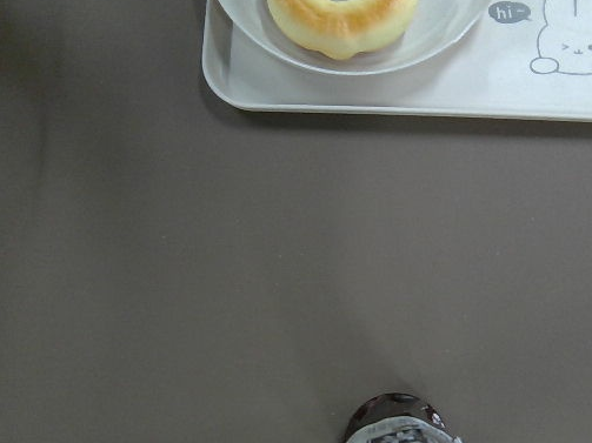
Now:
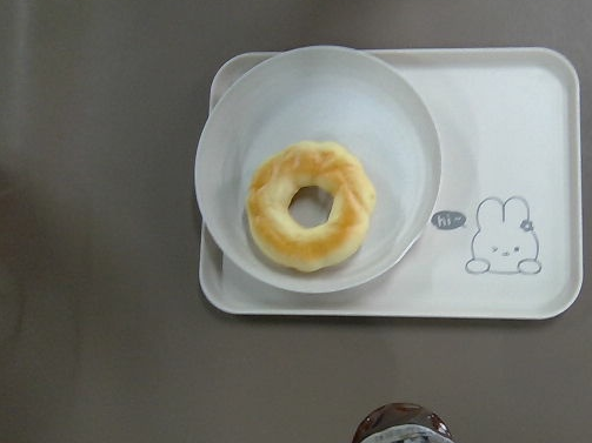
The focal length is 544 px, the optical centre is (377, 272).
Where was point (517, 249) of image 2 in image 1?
[591, 47]
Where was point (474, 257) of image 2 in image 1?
[541, 55]
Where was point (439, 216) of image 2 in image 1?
[498, 7]
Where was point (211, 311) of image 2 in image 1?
[214, 107]
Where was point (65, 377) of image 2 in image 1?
[23, 188]
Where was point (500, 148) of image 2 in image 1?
out of view
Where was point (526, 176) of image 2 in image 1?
out of view
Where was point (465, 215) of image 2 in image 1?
[529, 7]
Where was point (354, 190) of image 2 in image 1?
out of view
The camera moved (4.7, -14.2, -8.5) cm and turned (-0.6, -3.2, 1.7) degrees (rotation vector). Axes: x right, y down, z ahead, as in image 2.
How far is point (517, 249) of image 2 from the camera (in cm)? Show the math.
Match in image 1: (591, 47)
Lens distortion: small
Without the rotation = (591, 47) rotated by (0.6, 3.2, -1.7) degrees = (621, 28)
Shift in y = 28 - 249 = -221 px
Pixels from centre = 28 - 272 = -244 px
Depth = (focal length × move down - pixels from centre × move ahead) / shift = (544 × (-14.2) - (-244) × (-8.5)) / (-221) = (-7724.8 - 2074) / (-221) = -9798.8 / (-221) = 44.3 cm
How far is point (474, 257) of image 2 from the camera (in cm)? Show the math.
Match in image 1: (541, 55)
Lens distortion: small
Without the rotation = (541, 55) rotated by (0.6, 3.2, -1.7) degrees = (569, 39)
Shift in y = 39 - 257 = -218 px
Pixels from centre = 39 - 272 = -233 px
Depth = (focal length × move down - pixels from centre × move ahead) / shift = (544 × (-14.2) - (-233) × (-8.5)) / (-218) = (-7724.8 - 1980.5) / (-218) = -9705.3 / (-218) = 44.5 cm
